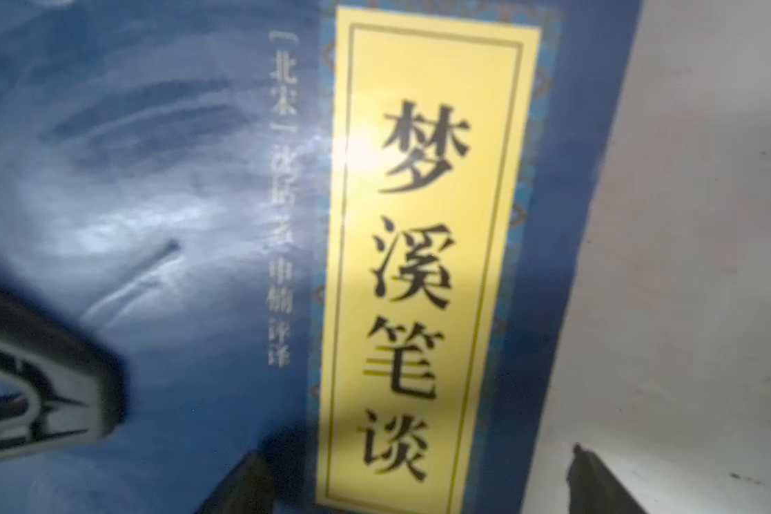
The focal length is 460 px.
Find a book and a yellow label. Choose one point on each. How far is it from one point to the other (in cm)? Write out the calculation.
Book: at (251, 110), depth ≈ 7.7 cm
Yellow label: at (435, 79), depth ≈ 7.1 cm
Offset in the image plane ≈ 3.0 cm
Depth offset = 7.7 - 7.1 = 0.6 cm
Distance = √(offset in the image plane² + depth offset²) = √(3.0² + 0.6²) = 3.1 cm
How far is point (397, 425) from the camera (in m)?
0.089
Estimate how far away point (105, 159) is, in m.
0.084
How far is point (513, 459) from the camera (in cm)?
8.8
